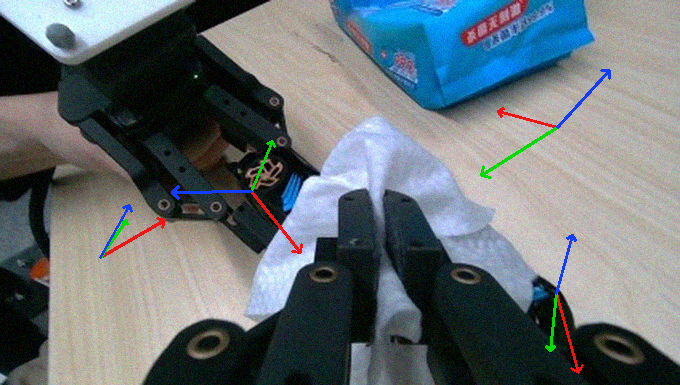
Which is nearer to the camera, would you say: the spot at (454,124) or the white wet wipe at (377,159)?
The white wet wipe at (377,159)

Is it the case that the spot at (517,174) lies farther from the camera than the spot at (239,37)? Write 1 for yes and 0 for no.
0

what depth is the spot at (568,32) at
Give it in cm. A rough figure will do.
23cm

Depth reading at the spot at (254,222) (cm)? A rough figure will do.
16cm

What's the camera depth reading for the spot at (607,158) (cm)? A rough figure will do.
19cm

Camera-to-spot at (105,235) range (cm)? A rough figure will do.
24cm

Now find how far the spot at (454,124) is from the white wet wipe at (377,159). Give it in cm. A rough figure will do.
13cm

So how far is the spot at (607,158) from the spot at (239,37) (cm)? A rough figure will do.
37cm

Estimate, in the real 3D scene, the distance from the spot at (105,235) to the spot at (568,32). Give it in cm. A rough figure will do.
34cm

